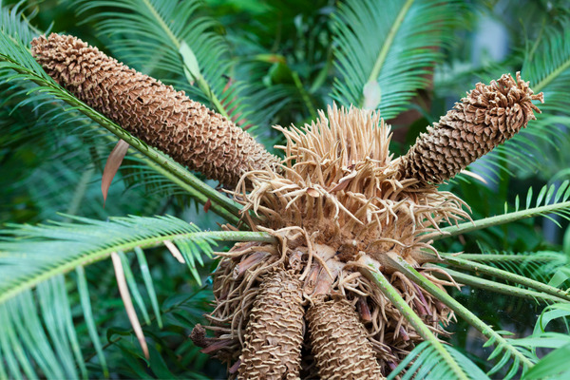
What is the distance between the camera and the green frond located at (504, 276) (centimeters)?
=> It's about 106.3 cm away.
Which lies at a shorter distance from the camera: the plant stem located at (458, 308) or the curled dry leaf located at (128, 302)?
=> Looks like the curled dry leaf.
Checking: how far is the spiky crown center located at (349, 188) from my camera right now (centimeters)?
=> The depth is 104.8 cm.
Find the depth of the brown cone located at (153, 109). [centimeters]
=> It's roughly 104.5 cm from the lens.
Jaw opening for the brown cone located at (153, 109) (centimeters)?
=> I'd say 8.1 cm.
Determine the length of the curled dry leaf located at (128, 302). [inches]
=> Around 4.8 in, longest side.
